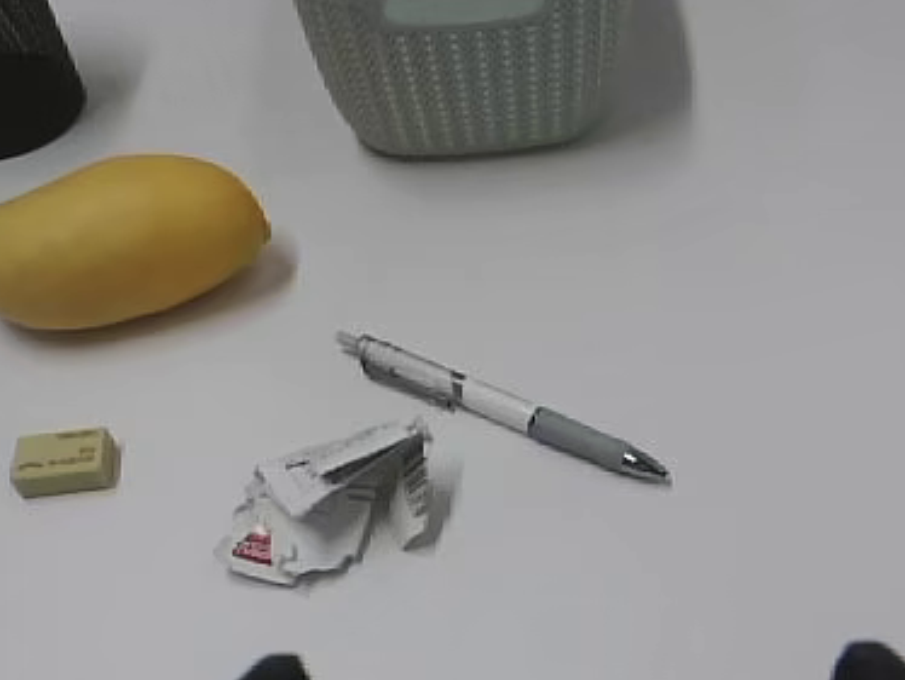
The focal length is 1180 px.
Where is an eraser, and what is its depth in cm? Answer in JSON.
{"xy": [73, 460], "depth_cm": 42.8}
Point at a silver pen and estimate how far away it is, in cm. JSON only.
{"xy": [395, 366], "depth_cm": 45.4}
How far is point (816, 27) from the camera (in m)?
0.587
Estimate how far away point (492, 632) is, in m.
0.389
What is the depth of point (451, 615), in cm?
39.4
